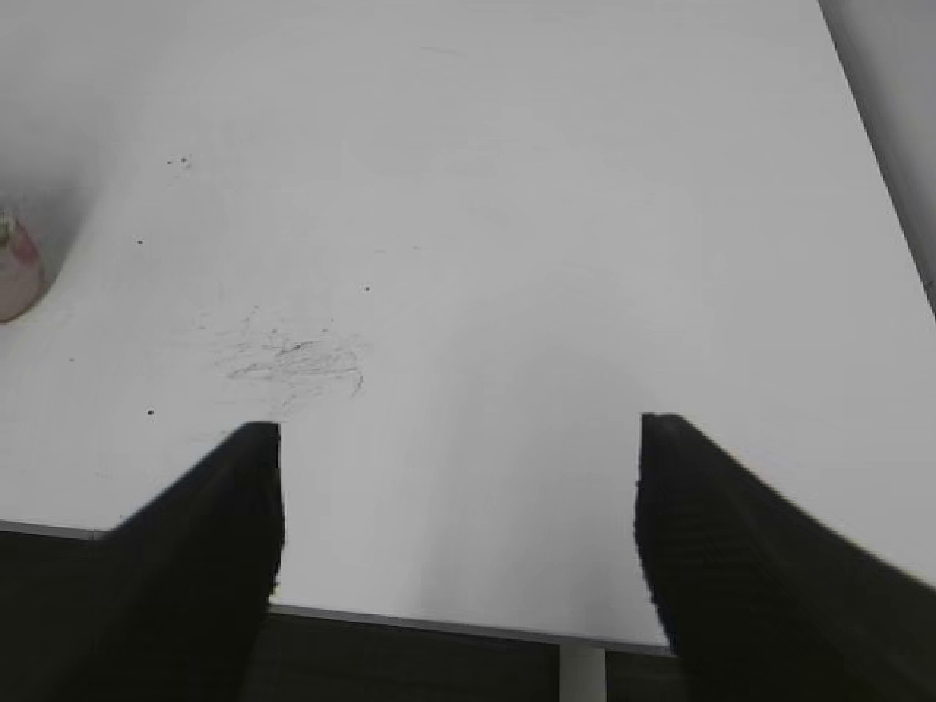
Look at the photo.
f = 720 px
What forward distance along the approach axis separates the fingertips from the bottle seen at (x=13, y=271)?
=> 284 millimetres
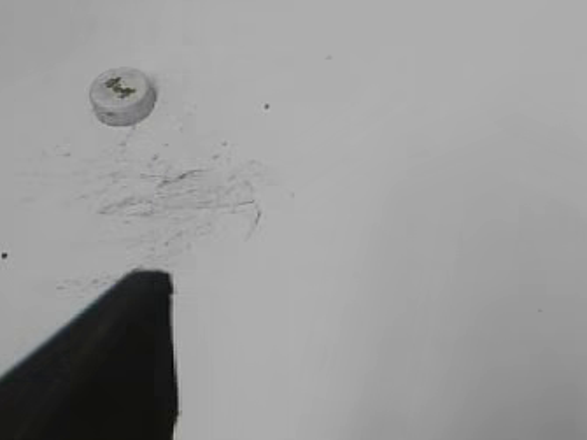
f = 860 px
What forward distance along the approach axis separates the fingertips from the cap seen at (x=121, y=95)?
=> 301 millimetres
